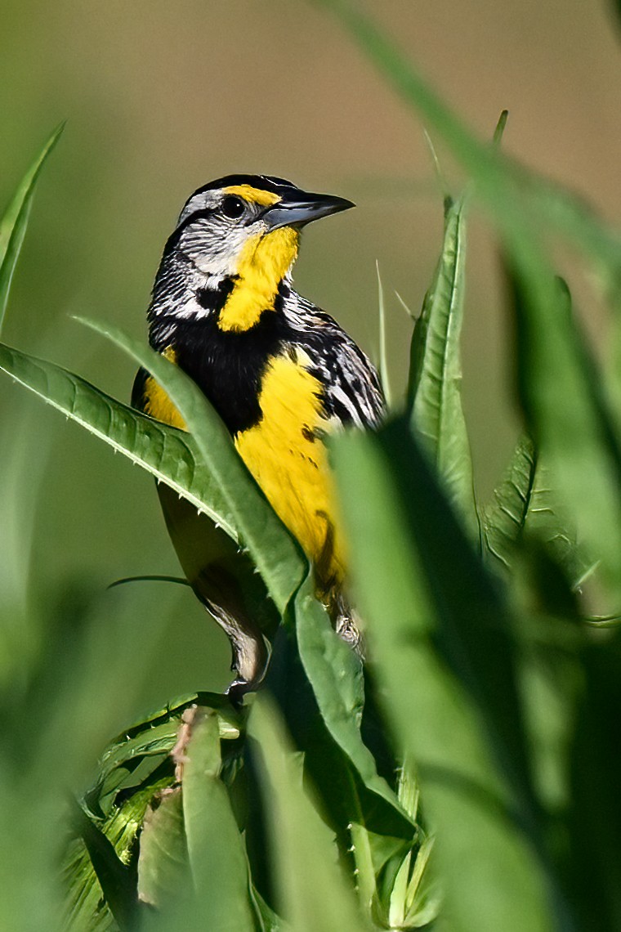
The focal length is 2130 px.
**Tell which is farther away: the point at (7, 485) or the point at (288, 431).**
the point at (288, 431)

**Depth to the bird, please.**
634 millimeters

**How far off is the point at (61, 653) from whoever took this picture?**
300 millimeters

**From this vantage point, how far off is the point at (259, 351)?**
658 millimeters

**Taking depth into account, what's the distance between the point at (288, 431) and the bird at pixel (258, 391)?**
20 millimeters

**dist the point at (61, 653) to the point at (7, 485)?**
28 millimeters

